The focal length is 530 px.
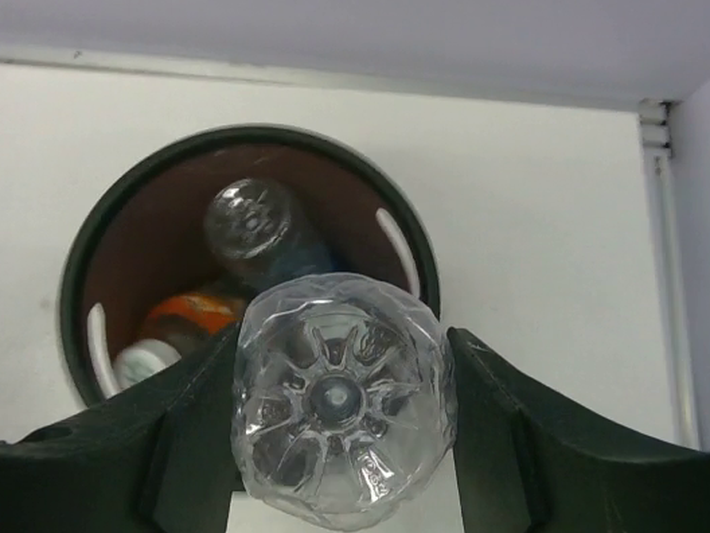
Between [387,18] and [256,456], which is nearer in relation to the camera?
[256,456]

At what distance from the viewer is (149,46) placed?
581mm

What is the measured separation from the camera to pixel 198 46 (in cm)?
57.9

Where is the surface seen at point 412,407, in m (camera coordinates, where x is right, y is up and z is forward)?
(0.014, -0.035, 0.131)

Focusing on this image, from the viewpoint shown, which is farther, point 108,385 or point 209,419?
point 108,385

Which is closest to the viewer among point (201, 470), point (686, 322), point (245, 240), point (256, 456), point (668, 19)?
point (201, 470)

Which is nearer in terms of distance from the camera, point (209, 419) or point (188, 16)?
point (209, 419)

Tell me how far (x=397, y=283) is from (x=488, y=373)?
0.223 metres

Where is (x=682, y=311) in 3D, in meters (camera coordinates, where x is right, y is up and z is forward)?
(0.353, -0.049, 0.564)

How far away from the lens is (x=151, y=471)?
77mm

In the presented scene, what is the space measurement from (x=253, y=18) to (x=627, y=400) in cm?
53.4

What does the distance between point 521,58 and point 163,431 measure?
58.4 cm

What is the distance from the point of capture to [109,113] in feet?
1.824

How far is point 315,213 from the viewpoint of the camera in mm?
344

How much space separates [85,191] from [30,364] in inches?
6.87

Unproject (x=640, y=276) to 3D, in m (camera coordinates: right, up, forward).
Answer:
(0.302, -0.011, 0.555)

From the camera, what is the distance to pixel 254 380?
0.437 ft

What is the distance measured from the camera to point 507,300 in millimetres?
536

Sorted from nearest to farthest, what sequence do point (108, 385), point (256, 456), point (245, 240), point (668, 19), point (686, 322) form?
point (256, 456), point (108, 385), point (245, 240), point (668, 19), point (686, 322)

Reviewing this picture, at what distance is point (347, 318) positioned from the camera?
13.7 centimetres

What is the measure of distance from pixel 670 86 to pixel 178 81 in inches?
21.71

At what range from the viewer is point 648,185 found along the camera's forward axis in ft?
1.951

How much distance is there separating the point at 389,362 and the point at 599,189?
1.721ft
